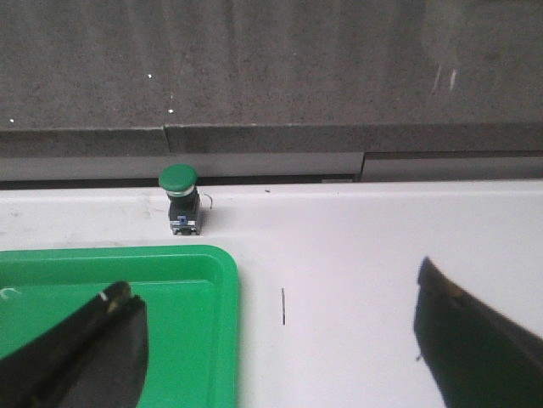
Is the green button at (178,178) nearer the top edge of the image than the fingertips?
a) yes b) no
a
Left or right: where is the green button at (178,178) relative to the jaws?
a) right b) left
b
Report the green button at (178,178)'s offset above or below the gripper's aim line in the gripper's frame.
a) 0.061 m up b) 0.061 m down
b
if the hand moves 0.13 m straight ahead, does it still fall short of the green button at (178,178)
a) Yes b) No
a
